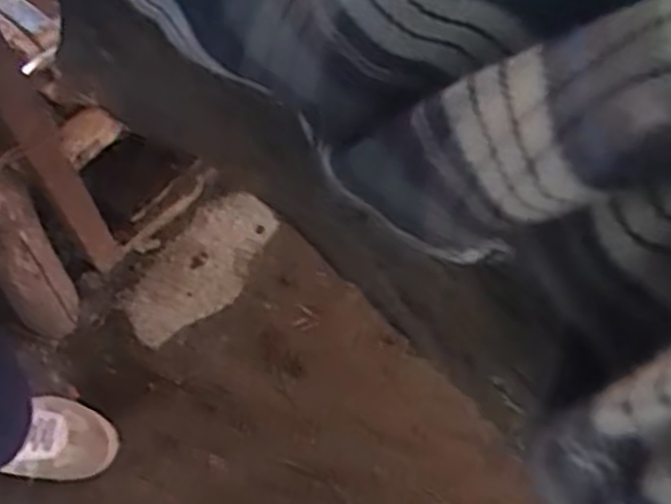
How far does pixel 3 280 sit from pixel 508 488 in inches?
29.02

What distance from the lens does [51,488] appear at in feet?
3.555

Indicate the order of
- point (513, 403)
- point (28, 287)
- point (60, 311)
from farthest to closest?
1. point (60, 311)
2. point (28, 287)
3. point (513, 403)

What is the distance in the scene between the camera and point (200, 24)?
0.120m

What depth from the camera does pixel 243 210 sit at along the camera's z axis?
4.190 feet

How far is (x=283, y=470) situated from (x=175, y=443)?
0.159m

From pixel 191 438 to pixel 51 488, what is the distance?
200 mm

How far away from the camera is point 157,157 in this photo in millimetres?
1281

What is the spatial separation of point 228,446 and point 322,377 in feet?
0.567

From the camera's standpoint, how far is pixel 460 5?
0.074m

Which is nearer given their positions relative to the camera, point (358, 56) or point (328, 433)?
point (358, 56)

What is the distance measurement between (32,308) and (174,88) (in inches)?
38.85

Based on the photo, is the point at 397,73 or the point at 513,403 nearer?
the point at 397,73

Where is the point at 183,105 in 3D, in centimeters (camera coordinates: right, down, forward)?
(-3.2, -3.1, 16.4)

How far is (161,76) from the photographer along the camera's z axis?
16.2 centimetres

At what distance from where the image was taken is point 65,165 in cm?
91.5

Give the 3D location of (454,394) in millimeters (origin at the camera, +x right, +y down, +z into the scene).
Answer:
(179, 215, 1174)

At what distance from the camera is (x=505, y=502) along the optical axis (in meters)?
1.097

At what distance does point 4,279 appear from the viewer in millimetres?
981

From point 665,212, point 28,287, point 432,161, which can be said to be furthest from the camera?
point 28,287

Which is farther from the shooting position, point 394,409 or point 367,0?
point 394,409

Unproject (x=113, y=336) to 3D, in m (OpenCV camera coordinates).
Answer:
(-0.334, 0.127, 1.179)

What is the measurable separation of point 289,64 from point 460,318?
64 millimetres
